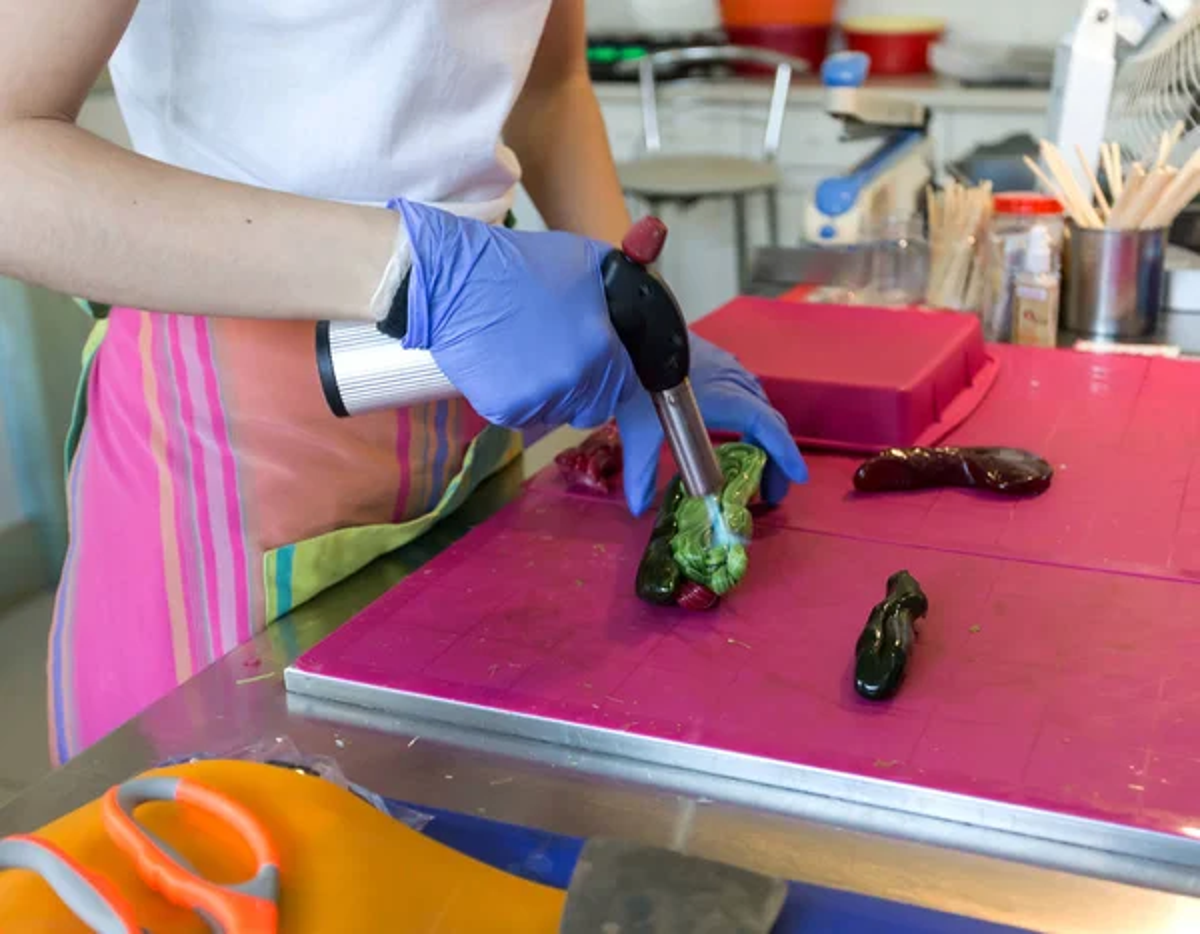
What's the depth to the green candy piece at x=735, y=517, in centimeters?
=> 137.6 centimeters
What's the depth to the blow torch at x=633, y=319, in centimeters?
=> 131.8 centimeters
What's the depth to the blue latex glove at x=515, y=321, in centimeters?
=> 131.3 centimeters
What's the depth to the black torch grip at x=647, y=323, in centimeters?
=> 131.8 centimeters
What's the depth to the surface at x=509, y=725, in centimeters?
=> 123.3 centimeters
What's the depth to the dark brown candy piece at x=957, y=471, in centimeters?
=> 151.7 centimeters
